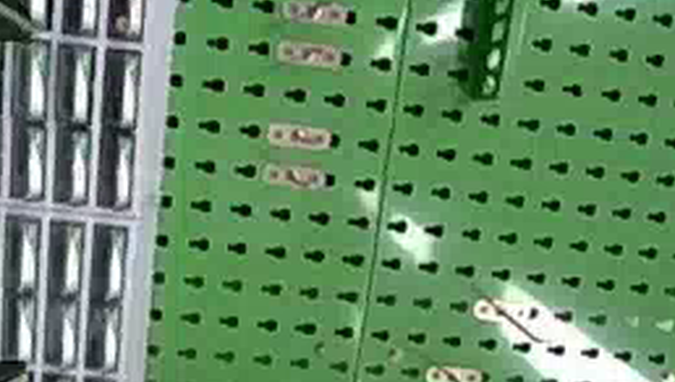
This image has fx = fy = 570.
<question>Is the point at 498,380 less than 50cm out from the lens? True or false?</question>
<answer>false</answer>
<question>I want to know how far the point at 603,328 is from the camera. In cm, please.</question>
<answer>90</answer>
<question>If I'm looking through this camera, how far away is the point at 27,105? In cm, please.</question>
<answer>56</answer>
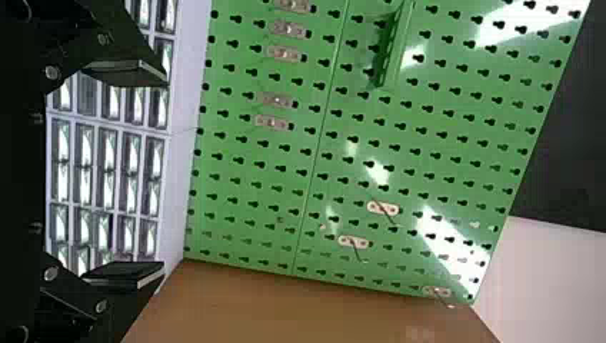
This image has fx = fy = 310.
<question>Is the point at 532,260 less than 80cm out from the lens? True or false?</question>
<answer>false</answer>
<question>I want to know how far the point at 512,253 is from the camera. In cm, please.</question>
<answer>100</answer>
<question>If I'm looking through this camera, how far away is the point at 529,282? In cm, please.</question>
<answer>103</answer>
